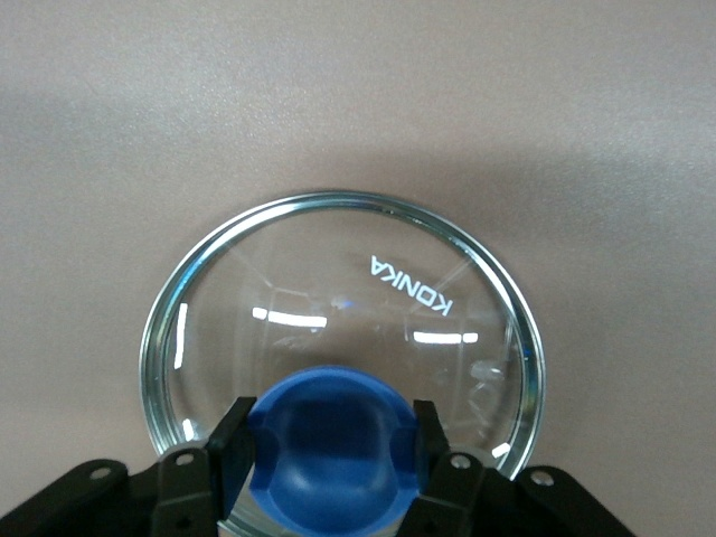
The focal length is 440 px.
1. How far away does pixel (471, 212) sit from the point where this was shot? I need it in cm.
17.7
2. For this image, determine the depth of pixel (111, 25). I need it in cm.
16.3
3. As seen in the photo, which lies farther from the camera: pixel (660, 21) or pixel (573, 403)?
pixel (573, 403)
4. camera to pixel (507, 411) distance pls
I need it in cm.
19.3
